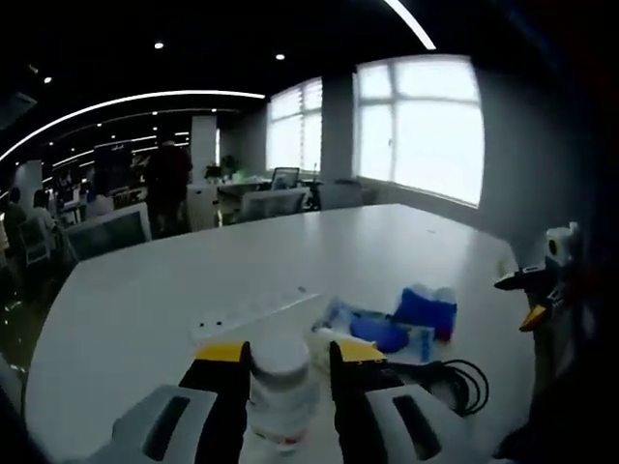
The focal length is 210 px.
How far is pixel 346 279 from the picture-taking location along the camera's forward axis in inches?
18.92

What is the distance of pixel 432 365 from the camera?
0.23 metres

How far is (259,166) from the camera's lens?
4556 mm

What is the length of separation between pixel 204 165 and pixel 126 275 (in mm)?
5185

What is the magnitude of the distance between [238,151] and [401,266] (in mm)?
5674

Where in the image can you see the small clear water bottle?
(280, 391)

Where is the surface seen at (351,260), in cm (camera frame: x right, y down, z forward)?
(13.9, 4.6, 56.8)

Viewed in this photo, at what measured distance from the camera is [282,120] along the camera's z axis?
3657 millimetres

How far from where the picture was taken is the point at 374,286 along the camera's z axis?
0.45m

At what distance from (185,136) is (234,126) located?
1455 millimetres

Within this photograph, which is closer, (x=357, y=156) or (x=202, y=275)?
(x=202, y=275)

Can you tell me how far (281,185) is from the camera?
2152 millimetres

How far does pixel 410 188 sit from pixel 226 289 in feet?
7.49

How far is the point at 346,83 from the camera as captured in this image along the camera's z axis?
2.24m

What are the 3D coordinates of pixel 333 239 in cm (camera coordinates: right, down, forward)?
(10.9, -1.7, 71.7)

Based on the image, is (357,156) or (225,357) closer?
(225,357)

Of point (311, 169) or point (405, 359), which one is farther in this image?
point (311, 169)

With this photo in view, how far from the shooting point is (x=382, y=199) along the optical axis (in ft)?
7.81
